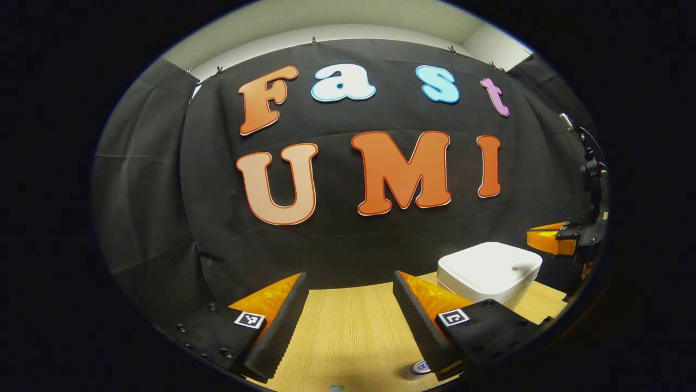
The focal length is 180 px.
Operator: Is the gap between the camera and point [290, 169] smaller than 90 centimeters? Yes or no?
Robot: yes
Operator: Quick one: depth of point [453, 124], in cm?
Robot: 51.7
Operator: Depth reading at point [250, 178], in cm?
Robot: 57.4
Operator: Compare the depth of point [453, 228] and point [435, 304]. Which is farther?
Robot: point [453, 228]
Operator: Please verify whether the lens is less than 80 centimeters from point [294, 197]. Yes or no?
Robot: yes
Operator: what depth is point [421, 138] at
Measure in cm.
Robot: 54.1
